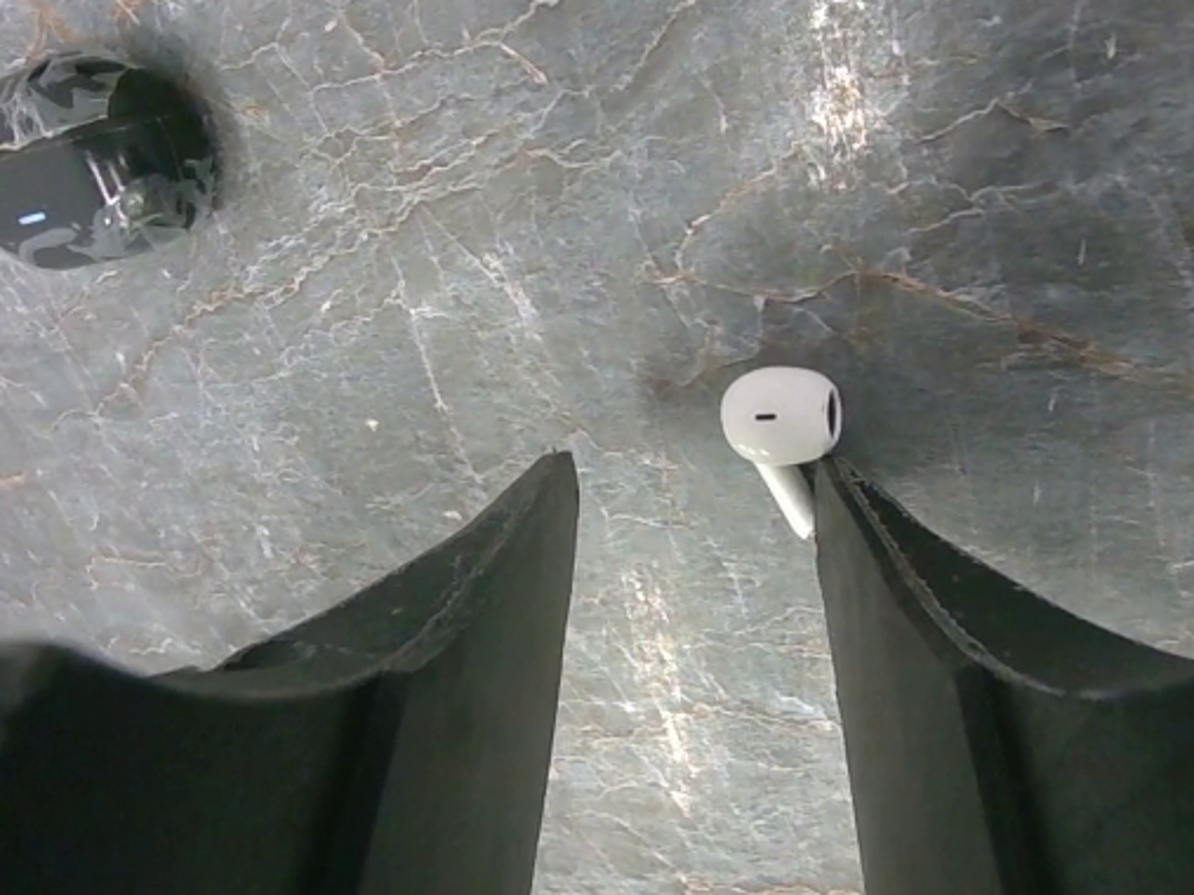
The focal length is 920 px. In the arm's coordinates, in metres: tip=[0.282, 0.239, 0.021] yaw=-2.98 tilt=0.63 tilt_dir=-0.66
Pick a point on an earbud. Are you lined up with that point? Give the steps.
Earbud: pixel (778, 415)
Where the gripper would land if it went straight down: (727, 443)
Gap right in the picture ≈ 0.011 m
Gap up in the picture ≈ 0.010 m
Picture right, in the arm's axes = (cos(yaw), sin(yaw)) = (cos(-2.98), sin(-2.98)) = (-0.987, -0.161)
Picture up, in the arm's axes = (-sin(yaw), cos(yaw)) = (0.161, -0.987)
Move = gap right × picture right + gap up × picture up = 0.011 × (-0.987, -0.161) + 0.010 × (0.161, -0.987) = (-0.009, -0.012) m
Goal = tip + move = (0.282, 0.239) + (-0.009, -0.012) = (0.273, 0.227) m
Length of the move = √((-0.009)² + (-0.012)²) = 0.015 m
Lined up (within 0.02 m)? 0.015 < 0.02, so yes
